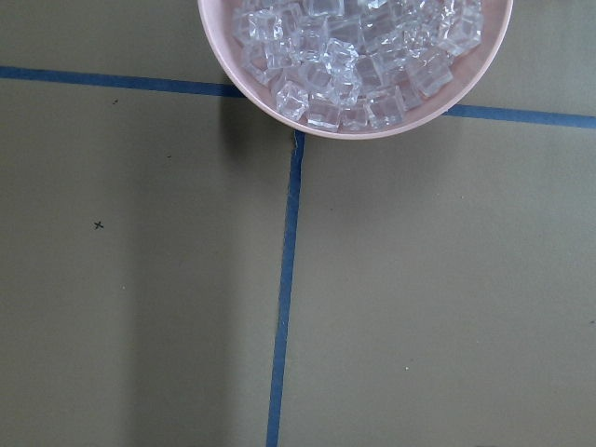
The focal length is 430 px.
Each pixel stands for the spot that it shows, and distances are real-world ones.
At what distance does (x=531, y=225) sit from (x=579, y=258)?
52 millimetres

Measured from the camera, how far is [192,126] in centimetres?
37.1

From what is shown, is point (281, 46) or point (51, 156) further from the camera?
point (51, 156)

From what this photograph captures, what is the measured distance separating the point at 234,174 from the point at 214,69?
9.1 cm

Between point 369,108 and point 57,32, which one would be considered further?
point 57,32

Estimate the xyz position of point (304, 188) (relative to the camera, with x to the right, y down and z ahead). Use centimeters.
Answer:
(0.4, -2.9, 37.4)

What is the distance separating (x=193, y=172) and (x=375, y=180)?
0.519ft

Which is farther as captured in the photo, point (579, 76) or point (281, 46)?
point (579, 76)

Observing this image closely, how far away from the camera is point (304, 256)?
37.6cm

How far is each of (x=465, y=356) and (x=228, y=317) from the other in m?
0.212

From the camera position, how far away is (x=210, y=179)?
1.225 ft

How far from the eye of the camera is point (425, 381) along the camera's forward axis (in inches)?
15.01

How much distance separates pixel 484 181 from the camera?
373 mm

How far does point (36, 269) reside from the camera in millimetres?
377

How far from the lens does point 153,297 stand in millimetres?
378

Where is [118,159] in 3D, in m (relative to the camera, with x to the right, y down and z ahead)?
(-0.156, -0.054, 0.373)

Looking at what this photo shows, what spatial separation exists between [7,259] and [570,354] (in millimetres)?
503

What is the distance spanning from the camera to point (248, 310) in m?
0.379

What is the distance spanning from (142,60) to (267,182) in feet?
0.489

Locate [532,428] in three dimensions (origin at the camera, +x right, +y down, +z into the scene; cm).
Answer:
(20.8, 18.5, 38.3)

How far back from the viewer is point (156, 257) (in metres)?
0.377
